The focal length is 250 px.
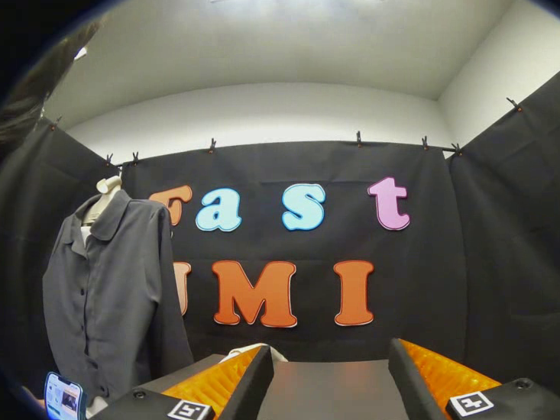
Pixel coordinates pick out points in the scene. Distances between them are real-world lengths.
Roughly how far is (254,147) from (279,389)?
1.30 m

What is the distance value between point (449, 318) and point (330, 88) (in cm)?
233.0

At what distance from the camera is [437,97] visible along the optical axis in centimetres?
199.0

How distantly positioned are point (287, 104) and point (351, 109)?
21.62 inches

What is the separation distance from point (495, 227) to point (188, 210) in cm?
146.5

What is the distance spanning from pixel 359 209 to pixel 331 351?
2.442 ft

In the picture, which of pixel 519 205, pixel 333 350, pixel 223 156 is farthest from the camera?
pixel 223 156

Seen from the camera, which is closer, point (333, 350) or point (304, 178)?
point (333, 350)

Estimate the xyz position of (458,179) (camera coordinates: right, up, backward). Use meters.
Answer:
(0.915, 0.226, -1.069)

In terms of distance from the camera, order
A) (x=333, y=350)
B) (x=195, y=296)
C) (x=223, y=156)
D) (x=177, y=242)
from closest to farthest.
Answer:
1. (x=333, y=350)
2. (x=195, y=296)
3. (x=177, y=242)
4. (x=223, y=156)

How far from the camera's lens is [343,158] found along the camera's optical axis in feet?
4.10

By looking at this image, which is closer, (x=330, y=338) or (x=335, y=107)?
(x=330, y=338)

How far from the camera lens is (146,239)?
0.47 m

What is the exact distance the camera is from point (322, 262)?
103.9 centimetres

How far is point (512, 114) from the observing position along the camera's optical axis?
65.2cm

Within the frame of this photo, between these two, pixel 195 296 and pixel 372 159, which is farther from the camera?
pixel 372 159

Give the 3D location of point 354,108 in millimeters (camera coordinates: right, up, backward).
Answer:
(600, 1045, -1979)

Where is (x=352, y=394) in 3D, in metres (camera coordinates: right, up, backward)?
(0.110, -0.365, -0.308)

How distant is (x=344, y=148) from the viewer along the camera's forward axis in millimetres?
1279

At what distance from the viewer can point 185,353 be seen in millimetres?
431

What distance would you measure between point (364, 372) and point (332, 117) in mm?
2027

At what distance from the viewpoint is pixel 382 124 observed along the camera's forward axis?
1.89 metres

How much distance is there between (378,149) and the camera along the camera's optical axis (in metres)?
1.25
